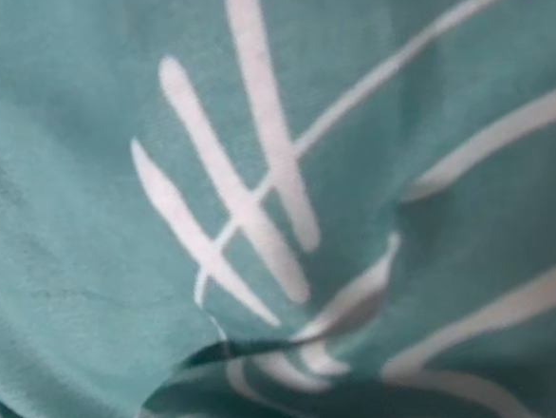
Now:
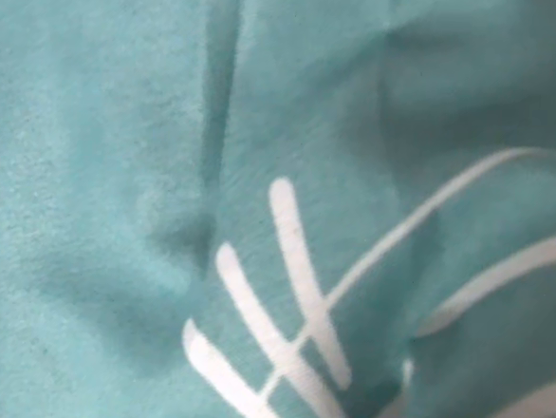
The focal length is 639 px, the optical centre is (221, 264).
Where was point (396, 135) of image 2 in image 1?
moved
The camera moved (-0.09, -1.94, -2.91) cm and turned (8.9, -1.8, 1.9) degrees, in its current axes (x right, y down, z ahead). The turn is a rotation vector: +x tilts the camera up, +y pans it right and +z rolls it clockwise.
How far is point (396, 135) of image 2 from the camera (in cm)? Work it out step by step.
Same point in image 1: it moved, so can't triangulate
Depth ≈ 8.1 cm
